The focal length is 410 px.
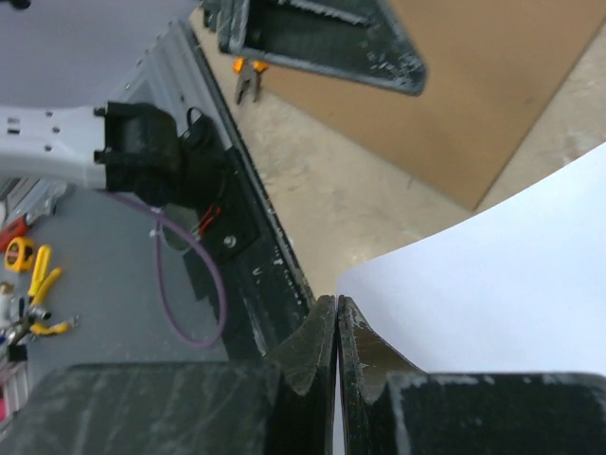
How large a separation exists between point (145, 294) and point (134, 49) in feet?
1.226

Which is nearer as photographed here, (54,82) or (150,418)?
(150,418)

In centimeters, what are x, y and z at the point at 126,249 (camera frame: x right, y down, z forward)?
(-24.8, 3.2, 60.7)

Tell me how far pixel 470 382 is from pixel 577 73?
370mm

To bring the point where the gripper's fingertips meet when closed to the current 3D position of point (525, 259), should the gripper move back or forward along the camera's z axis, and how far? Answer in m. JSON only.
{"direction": "forward", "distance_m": 0.158}

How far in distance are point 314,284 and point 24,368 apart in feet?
1.938

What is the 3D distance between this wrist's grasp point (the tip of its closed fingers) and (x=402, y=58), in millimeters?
107

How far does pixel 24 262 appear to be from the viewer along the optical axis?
74.9 cm

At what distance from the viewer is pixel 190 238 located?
0.522 m

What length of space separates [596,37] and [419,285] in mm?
245

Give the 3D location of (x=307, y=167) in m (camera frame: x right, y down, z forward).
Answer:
(0.006, -0.065, 0.448)

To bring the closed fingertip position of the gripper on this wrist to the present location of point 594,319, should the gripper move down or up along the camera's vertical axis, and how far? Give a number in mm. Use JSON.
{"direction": "down", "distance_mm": 38}

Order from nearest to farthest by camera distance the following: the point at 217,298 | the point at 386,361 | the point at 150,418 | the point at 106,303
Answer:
the point at 150,418
the point at 386,361
the point at 217,298
the point at 106,303

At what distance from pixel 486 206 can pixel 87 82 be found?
0.628 metres

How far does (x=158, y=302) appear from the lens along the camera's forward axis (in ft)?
1.789

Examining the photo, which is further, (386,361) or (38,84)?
(38,84)

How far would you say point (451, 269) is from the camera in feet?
1.107

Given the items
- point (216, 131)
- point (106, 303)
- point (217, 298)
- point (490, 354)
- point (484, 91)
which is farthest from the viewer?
point (106, 303)

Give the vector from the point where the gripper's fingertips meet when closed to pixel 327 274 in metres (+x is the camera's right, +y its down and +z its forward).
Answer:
(0.012, 0.018, 0.261)

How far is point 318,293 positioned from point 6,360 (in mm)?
612

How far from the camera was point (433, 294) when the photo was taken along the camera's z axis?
1.123 feet

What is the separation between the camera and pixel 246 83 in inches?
20.44

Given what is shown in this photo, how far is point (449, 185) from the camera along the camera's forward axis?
0.351 meters

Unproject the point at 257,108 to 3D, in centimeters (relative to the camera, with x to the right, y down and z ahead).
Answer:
(-5.4, -14.4, 50.9)

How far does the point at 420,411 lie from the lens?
0.100 feet

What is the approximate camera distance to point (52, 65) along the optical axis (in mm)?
630

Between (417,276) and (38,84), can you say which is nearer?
(417,276)
